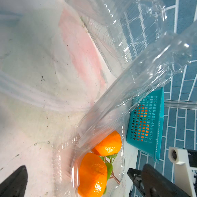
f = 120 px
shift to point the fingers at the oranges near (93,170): right 13 mm; down 85 mm
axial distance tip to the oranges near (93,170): 52 mm
